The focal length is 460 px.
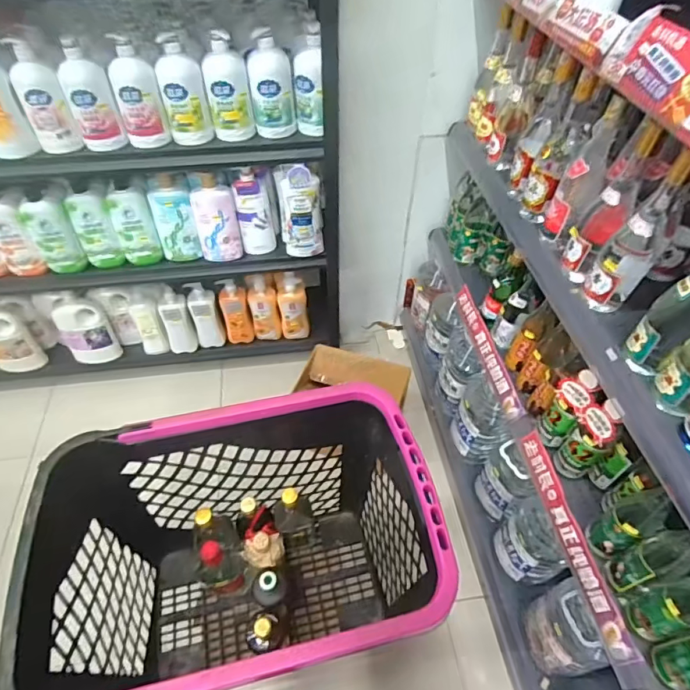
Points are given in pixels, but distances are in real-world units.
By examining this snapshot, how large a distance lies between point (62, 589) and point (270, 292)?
3.305 feet

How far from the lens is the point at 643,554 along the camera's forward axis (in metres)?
0.732

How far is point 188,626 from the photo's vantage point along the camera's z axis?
96.0 centimetres

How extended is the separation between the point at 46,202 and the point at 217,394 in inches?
34.17

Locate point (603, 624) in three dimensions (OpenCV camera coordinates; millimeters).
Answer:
(443, 479, 792)

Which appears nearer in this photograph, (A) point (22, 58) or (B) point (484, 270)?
(A) point (22, 58)

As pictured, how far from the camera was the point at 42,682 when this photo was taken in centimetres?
57.2

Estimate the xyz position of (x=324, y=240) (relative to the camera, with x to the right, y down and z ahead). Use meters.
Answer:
(-0.058, -0.303, 1.344)

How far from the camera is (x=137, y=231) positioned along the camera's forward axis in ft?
4.075

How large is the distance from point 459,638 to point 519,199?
1.205 metres

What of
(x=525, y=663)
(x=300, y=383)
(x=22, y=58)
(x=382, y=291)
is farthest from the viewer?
(x=382, y=291)

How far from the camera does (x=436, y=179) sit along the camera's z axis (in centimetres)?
138.3

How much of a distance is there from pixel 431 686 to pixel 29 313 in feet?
5.178

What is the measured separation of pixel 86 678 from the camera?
67.5cm

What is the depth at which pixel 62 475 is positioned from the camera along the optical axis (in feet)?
2.343

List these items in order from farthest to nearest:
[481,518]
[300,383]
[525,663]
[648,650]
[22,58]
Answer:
[300,383] → [481,518] → [525,663] → [22,58] → [648,650]

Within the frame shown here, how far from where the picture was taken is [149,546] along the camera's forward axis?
3.227 ft

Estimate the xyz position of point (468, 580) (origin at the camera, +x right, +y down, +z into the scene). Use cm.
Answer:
(37.1, 71.0, 139.6)

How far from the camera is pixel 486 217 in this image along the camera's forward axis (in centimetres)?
123.5

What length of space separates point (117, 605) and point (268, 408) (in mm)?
441

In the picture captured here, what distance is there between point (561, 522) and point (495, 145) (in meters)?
0.808

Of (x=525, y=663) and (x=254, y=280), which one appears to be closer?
(x=525, y=663)

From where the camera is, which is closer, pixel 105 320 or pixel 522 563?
pixel 522 563
